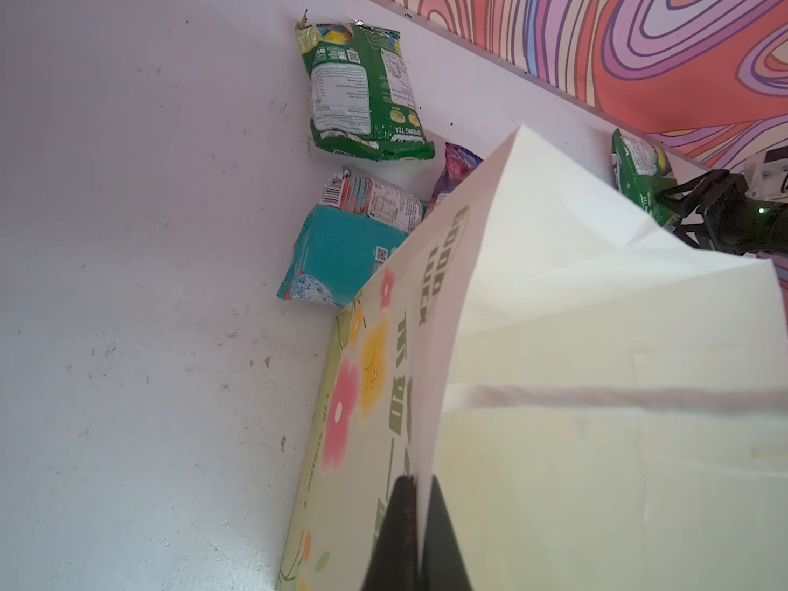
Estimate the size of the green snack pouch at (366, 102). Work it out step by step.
Physical size ≈ 13.8 cm
Opposite edges: (354, 23), (376, 160)
Size in the image = √((376 - 354)² + (160 - 23)²) = 139 px
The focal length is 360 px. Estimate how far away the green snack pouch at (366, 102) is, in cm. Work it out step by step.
Depth = focal length × physical size / size in the image = 360 × 13.8 / 139 = 35.7 cm
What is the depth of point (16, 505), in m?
0.230
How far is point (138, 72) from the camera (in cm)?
31.3
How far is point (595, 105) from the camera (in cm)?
59.4
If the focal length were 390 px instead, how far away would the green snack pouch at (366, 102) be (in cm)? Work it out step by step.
Depth = focal length × physical size / size in the image = 390 × 13.8 / 139 = 38.7 cm
